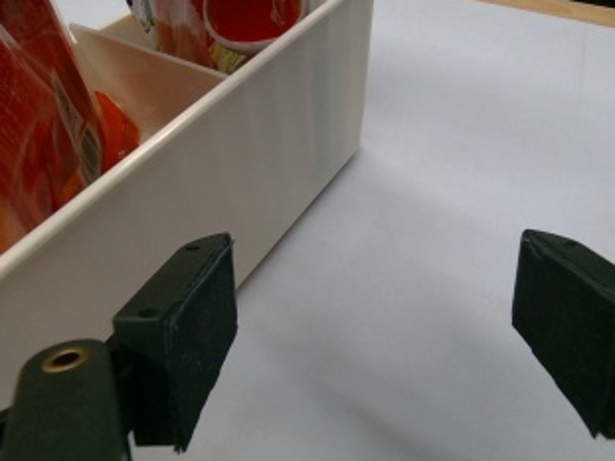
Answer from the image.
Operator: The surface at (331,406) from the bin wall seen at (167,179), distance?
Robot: 95 mm
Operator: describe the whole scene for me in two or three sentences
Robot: a black gripper is open above a plain white surface, with one finger on each side of the view. on the left there's a white plastic bin with a divider, holding shiny red and orange packaging and a red rounded item.
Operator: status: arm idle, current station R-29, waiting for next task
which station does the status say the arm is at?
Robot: station R-29
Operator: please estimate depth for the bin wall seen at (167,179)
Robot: 109 mm
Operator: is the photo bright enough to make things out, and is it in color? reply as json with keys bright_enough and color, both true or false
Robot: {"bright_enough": true, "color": true}
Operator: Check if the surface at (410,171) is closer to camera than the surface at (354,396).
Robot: no
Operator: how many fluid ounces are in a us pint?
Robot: there are 16 us fluid ounces in a us pint.
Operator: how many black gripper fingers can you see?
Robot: there are two black gripper fingers in view.
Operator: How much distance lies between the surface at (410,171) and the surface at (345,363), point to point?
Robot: 105 mm
